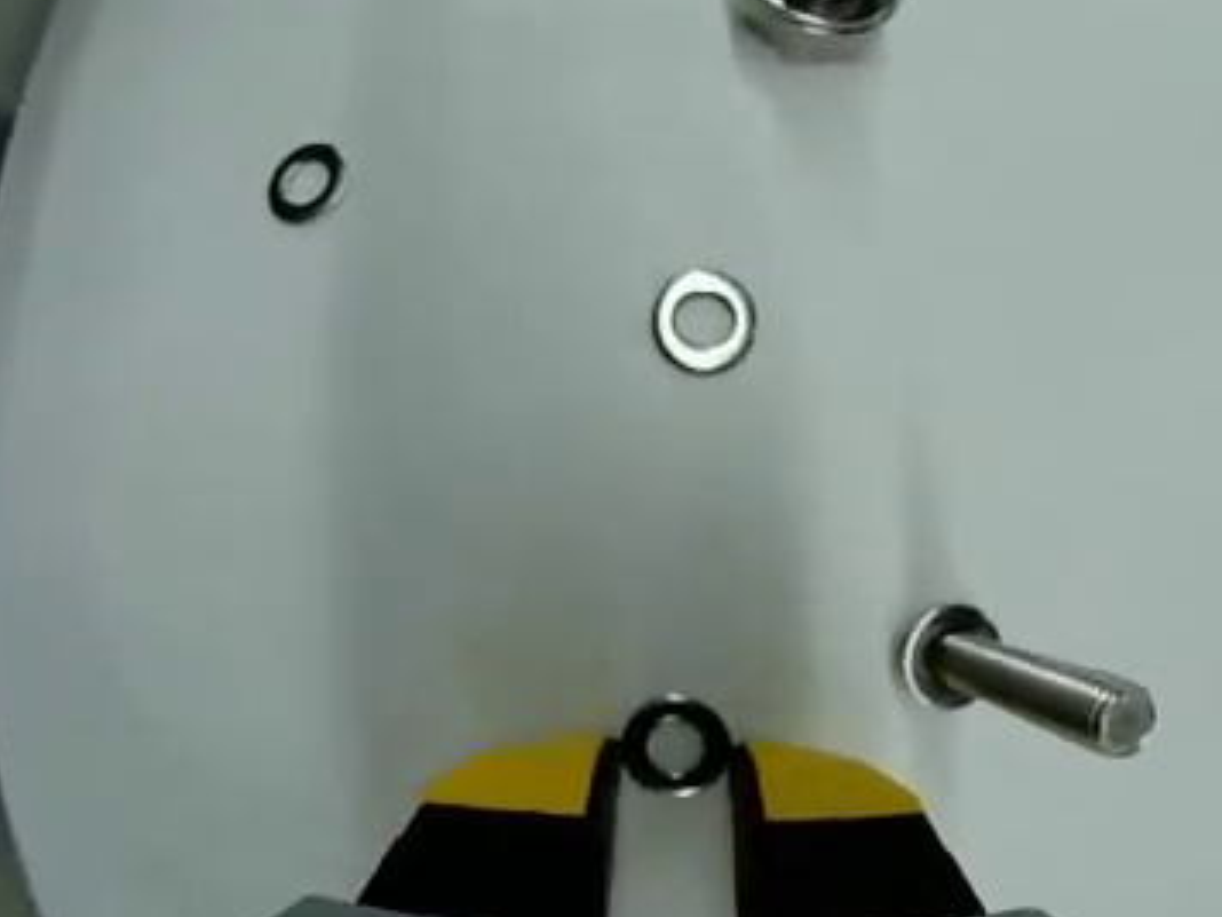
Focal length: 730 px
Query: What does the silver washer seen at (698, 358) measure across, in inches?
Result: 0.7 in
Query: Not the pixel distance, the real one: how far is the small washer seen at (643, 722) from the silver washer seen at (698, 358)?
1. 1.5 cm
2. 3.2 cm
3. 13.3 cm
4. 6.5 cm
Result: 4
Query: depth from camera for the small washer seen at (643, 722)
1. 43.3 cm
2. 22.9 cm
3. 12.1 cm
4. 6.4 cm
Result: 3
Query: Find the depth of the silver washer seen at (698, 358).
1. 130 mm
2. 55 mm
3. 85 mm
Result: 1
